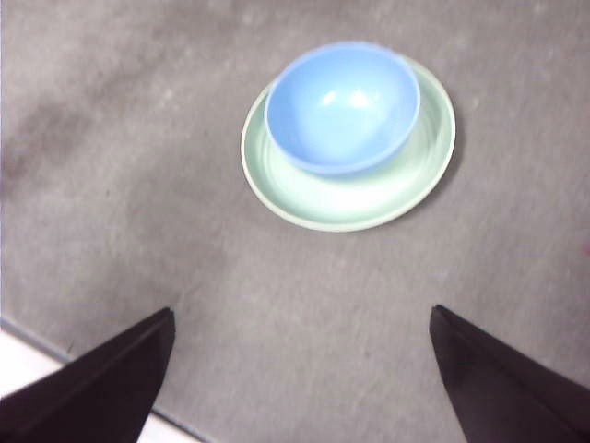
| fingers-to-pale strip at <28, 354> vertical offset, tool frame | down: 7 inches |
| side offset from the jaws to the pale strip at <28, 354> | left: 10 inches |
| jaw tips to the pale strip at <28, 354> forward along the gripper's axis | 8 inches |
